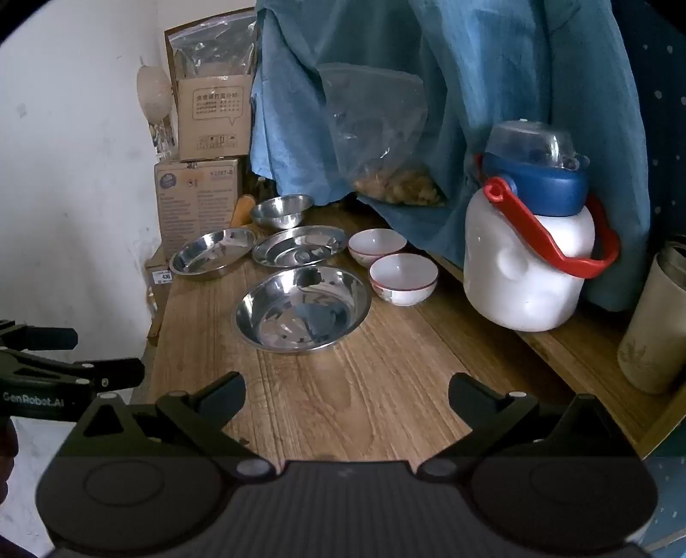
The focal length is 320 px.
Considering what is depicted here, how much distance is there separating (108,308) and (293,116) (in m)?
1.551

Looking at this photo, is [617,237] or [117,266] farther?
[117,266]

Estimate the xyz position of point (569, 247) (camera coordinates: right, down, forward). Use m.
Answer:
(0.156, -0.032, 0.180)

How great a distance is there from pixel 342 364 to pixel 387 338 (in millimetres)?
60

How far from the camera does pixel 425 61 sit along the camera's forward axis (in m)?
0.329

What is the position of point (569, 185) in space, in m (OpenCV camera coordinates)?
(0.153, -0.073, 0.170)

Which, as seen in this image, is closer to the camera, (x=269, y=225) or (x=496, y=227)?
(x=496, y=227)

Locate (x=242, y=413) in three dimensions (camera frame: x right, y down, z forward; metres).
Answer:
(-0.097, 0.114, 0.283)

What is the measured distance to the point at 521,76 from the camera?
19.7cm

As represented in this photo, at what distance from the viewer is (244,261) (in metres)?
0.527

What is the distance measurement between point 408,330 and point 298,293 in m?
0.152

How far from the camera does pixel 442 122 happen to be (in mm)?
382

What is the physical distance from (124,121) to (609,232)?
2.909m

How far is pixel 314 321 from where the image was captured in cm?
37.4

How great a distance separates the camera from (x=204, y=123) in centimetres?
59.0

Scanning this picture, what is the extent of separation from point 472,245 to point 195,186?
0.649 m

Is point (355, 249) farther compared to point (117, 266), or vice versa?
point (117, 266)

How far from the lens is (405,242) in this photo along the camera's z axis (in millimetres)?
460

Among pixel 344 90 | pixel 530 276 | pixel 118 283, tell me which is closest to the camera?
pixel 530 276

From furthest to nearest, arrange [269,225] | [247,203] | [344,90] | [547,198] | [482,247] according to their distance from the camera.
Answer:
[247,203] > [269,225] > [344,90] > [482,247] > [547,198]

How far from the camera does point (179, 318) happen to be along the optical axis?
41.3 centimetres

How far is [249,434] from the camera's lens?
0.262m

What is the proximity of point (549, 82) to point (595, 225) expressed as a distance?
0.129 meters
